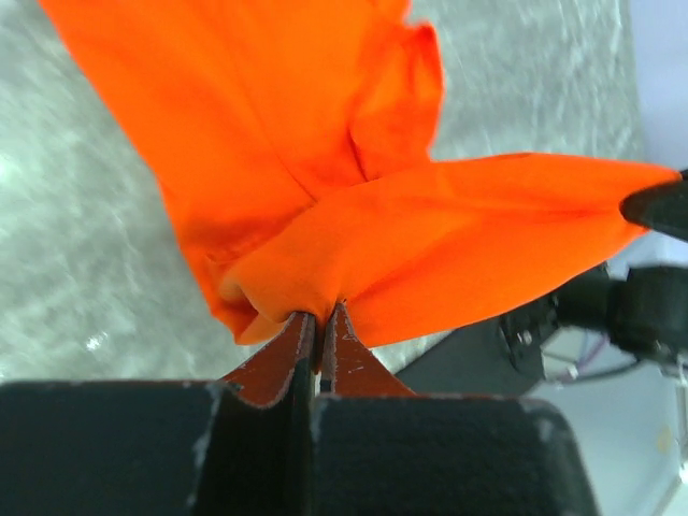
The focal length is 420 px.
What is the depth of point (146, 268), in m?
0.24
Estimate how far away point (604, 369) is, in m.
0.56
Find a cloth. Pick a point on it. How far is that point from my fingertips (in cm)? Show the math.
Where the fingertips would meet: pixel (325, 310), depth ≈ 14.9 cm
Cloth: pixel (355, 204), depth ≈ 17.2 cm
Ahead = object depth − fingertip depth = 17.2 − 14.9 = 2.3 cm
Right of the fingertips ≈ 1.1 cm
Down from the fingertips ≈ -4.1 cm
Straight-line distance = √(ahead² + right² + down²) = √(2.3² + 1.1² + (-4.1)²) = 4.8 cm
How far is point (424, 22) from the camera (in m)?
0.34
